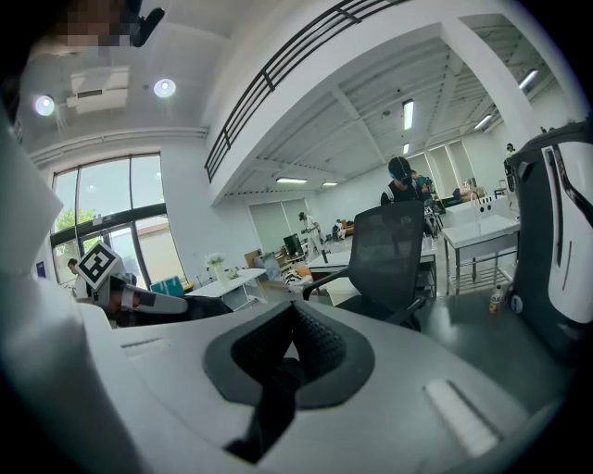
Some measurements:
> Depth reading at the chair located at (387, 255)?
about 0.55 meters
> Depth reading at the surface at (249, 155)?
about 2.10 meters
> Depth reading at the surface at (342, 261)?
about 1.54 meters
